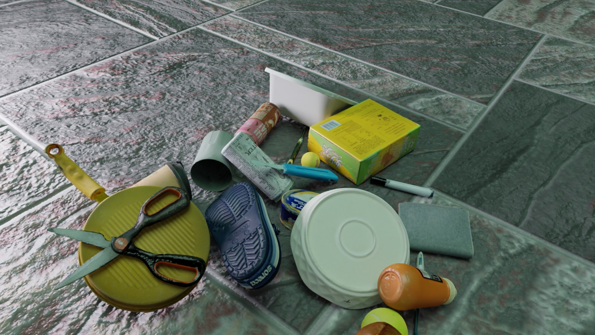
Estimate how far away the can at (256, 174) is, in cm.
82.3
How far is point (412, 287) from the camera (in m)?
0.613
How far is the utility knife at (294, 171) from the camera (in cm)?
82.7
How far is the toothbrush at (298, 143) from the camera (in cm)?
98.3
